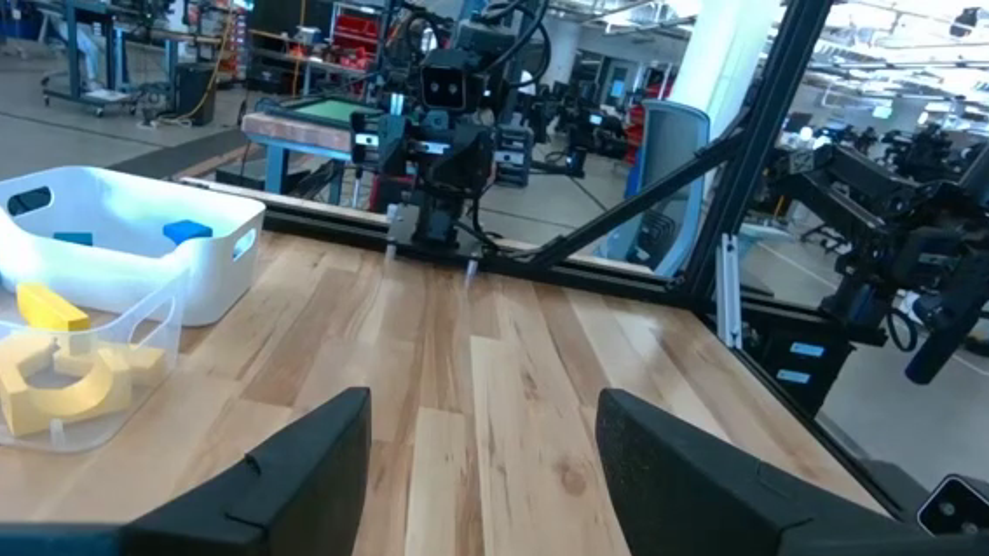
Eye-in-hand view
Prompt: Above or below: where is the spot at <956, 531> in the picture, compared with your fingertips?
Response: below

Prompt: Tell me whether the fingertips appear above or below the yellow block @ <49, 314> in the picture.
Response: below

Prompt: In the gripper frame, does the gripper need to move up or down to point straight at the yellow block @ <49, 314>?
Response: down

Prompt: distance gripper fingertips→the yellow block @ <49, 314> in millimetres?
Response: 382

